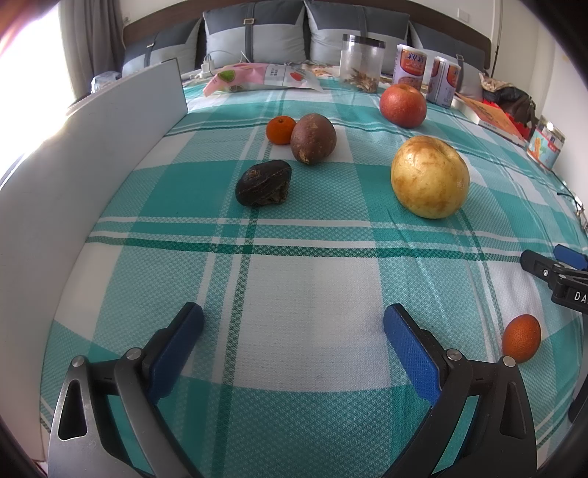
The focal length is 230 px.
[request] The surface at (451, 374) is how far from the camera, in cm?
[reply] 5.3
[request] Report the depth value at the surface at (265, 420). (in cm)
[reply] 7.9
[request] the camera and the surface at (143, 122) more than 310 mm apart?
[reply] No
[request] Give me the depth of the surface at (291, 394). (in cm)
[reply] 8.8
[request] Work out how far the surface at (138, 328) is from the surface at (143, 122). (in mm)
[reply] 230
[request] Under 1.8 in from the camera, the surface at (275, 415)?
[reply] No
